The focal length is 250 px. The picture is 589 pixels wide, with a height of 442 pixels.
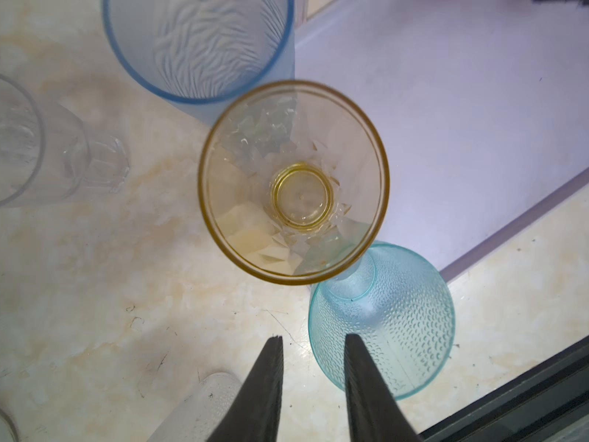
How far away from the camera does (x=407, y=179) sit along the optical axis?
0.235 m

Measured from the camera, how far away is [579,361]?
0.234 m

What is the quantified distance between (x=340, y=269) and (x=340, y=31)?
9.21 inches

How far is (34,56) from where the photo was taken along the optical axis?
0.853ft

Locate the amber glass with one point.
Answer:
(294, 183)

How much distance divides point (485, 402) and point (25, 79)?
552mm

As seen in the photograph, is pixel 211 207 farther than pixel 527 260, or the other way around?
pixel 527 260

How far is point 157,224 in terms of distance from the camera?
0.847 ft

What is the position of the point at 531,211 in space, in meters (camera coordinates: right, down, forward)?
(0.233, -0.008, 0.225)

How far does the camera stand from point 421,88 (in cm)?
23.1

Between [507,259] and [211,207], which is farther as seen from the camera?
[507,259]

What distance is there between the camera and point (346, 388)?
9.1 cm

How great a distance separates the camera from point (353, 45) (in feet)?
0.768

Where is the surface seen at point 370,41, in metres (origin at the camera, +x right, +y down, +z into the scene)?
(0.075, -0.167, 0.233)

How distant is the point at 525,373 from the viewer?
0.238m

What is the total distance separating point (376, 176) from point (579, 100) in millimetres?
287

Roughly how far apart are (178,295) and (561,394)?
39.5 centimetres
